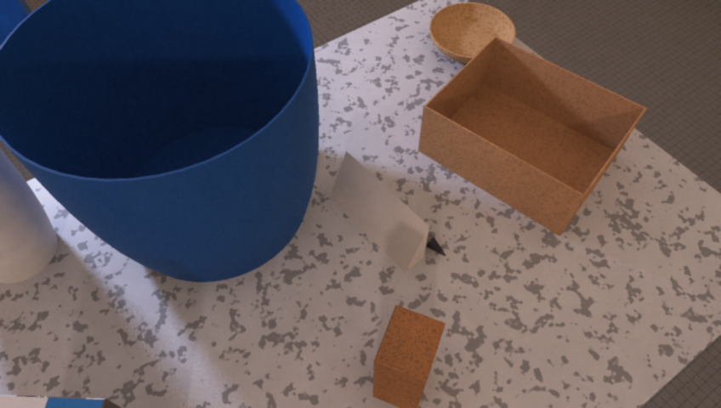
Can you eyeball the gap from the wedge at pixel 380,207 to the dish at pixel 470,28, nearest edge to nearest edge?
8.4 inches
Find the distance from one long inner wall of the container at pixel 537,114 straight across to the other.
5.1 inches
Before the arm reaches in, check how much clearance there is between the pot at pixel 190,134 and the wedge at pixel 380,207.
0.9 inches
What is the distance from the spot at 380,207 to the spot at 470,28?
12.7 inches
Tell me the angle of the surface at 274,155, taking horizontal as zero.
89 deg
